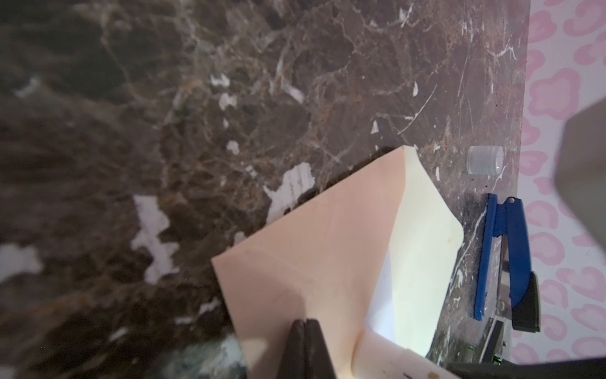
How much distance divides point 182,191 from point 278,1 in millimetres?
64

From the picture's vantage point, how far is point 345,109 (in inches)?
4.28

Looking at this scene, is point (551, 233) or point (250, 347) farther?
point (551, 233)

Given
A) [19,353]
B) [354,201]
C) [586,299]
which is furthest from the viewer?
[586,299]

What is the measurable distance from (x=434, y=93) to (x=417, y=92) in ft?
0.09

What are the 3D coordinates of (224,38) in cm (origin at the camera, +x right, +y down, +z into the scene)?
(-2.2, -3.9, 7.0)

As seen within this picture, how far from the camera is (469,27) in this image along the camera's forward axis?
22.1 cm

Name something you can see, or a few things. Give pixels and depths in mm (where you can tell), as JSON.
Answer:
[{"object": "whole blue stapler", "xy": [508, 256], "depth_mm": 311}, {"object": "clear cap", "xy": [486, 161]}]

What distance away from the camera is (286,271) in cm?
9.0

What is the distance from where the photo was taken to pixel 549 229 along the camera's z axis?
1.832 feet

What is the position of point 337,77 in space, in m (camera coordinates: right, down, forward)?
(0.014, -0.043, 0.104)

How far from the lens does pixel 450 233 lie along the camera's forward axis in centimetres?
21.5

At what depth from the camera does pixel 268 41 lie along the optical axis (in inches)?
3.14

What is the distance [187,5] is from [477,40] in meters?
0.28

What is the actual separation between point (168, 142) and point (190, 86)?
0.048 ft

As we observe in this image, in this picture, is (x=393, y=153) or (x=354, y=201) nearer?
(x=354, y=201)

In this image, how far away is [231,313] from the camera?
0.253ft

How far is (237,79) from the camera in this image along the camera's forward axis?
0.07m
